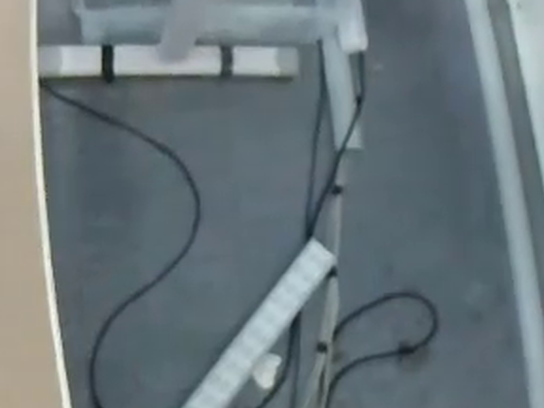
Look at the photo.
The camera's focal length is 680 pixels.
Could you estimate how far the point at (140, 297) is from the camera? About 1187 millimetres.
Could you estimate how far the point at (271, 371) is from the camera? About 1212 millimetres.
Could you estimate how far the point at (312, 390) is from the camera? About 1223 millimetres.
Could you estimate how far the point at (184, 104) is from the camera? About 1297 millimetres.
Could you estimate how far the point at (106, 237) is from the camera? About 1198 millimetres.
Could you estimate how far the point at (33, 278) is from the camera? About 310 millimetres.
